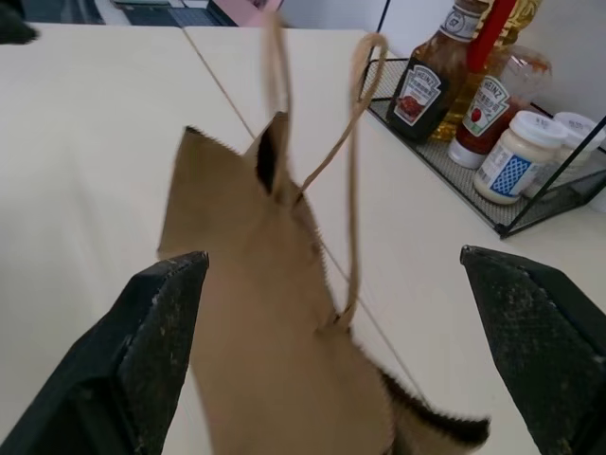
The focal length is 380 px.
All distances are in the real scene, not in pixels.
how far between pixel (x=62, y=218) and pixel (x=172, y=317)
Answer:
301 millimeters
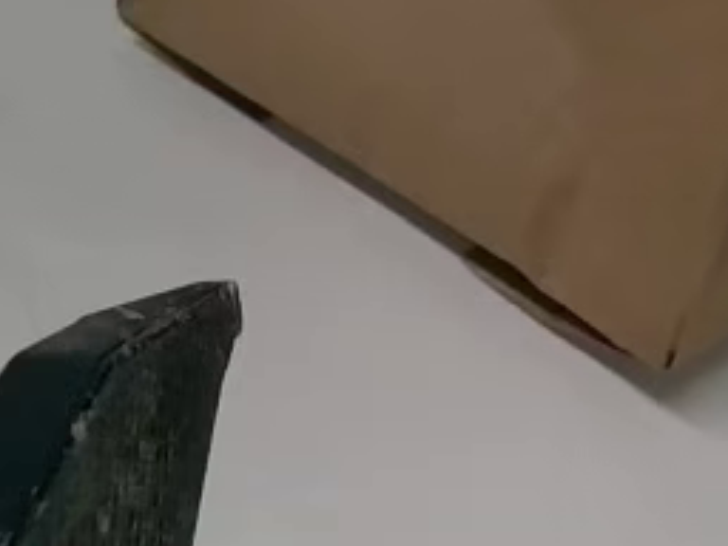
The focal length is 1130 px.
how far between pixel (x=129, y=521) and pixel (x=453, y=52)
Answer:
198 millimeters
